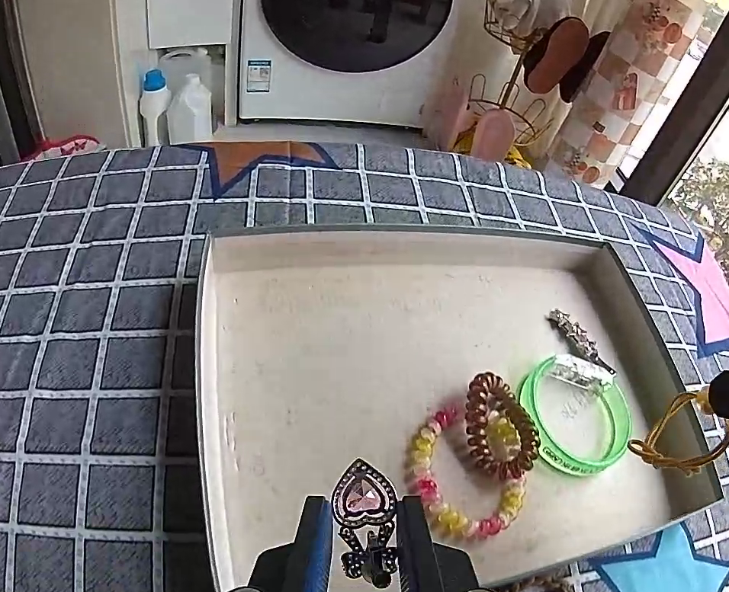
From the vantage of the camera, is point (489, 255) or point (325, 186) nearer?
point (489, 255)

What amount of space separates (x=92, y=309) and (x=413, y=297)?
20.4 cm

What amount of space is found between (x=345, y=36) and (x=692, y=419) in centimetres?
123.8

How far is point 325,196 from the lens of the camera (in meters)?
0.352

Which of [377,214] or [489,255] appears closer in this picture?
[489,255]

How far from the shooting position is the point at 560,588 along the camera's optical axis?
192mm

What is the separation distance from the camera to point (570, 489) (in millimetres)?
230

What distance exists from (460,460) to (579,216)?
283 millimetres

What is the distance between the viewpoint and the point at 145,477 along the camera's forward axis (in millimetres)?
203

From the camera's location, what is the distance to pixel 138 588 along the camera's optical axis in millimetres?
167

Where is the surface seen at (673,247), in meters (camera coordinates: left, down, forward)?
(-0.323, -0.067, 0.421)

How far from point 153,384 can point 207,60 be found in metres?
1.264

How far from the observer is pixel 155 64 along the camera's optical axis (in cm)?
114.6

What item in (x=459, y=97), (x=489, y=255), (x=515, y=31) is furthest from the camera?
(x=459, y=97)

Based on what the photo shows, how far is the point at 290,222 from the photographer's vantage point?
33.0 cm

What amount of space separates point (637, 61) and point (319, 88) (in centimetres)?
86.3

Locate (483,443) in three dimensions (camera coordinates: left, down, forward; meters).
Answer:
(-0.061, 0.074, 0.227)

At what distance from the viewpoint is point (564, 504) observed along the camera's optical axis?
224mm

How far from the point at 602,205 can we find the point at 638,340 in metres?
0.182

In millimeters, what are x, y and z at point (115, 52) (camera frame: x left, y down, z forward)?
(535, -569, 841)

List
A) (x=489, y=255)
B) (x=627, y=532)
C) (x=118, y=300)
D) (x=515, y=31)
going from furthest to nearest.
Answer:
(x=515, y=31) > (x=489, y=255) > (x=118, y=300) > (x=627, y=532)

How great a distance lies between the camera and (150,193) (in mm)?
332

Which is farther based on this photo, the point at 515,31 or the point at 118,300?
the point at 515,31
